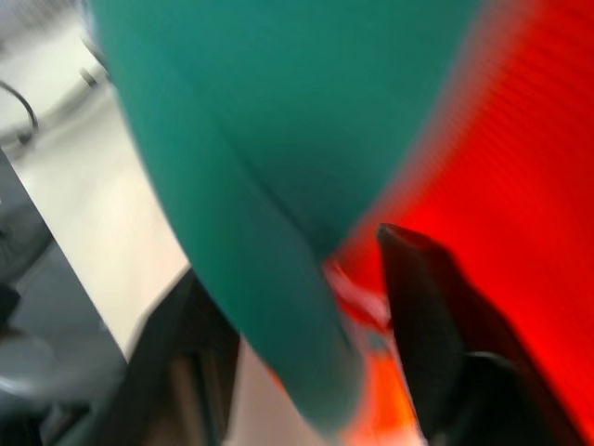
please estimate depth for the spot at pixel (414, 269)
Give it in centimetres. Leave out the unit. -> 7.5
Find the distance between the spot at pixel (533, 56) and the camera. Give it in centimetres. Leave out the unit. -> 11.6
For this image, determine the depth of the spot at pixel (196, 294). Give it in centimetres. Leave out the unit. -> 6.5
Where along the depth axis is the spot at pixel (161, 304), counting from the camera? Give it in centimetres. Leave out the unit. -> 6.6
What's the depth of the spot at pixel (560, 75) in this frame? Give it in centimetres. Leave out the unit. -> 11.3
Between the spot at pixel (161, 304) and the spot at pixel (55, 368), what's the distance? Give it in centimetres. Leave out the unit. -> 46.5
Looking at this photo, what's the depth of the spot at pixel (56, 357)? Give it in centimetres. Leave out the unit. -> 43.2
